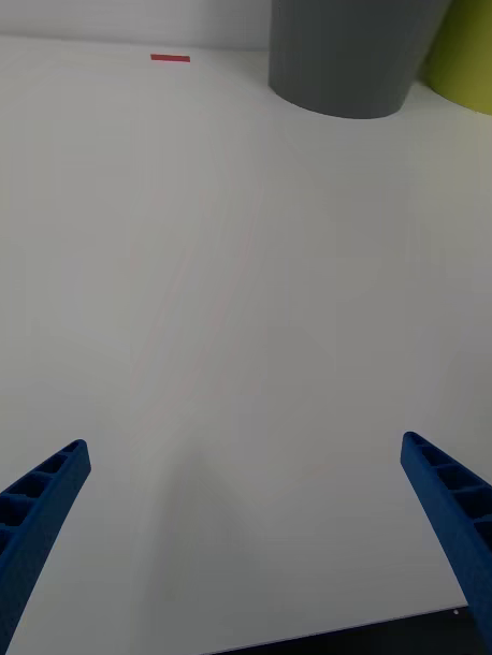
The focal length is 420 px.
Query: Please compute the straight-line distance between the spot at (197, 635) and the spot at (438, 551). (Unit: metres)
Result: 0.104m or so.
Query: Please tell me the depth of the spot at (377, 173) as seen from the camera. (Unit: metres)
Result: Roughly 0.371m from the viewpoint.
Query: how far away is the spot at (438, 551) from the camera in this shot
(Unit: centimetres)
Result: About 17.6cm.
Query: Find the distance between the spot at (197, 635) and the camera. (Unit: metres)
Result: 0.151m, roughly.
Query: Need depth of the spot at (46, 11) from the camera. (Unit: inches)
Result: The spot at (46, 11) sits about 19.0in away.
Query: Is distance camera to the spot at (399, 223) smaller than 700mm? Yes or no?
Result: Yes
